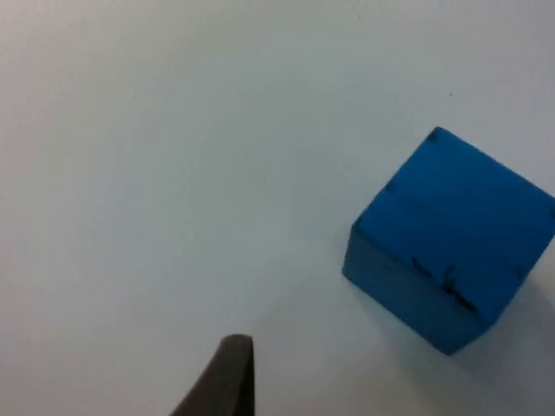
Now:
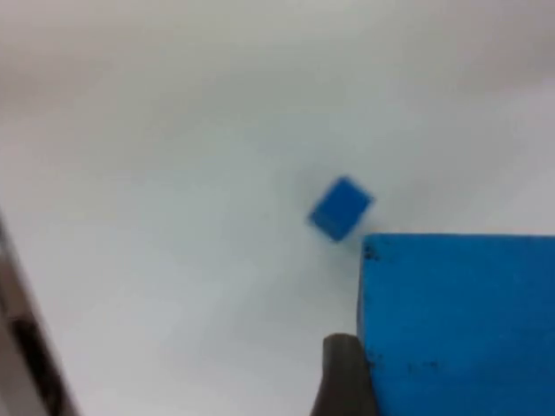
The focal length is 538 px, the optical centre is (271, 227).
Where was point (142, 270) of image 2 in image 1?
out of view
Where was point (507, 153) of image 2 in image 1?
out of view
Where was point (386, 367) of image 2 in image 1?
moved
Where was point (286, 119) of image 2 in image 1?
out of view
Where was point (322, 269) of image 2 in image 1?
out of view
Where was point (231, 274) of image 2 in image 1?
out of view
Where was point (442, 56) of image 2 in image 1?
out of view
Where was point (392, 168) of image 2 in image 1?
out of view
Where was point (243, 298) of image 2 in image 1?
out of view
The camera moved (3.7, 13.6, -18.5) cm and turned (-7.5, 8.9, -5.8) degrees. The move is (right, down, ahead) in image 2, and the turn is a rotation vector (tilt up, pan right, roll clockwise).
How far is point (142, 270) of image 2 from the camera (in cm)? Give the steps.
Same point in image 1: out of view, so can't triangulate
Depth by eye: about 34.1 cm
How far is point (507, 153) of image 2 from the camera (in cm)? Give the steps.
Same point in image 1: out of view, so can't triangulate
Depth by eye: about 40.9 cm
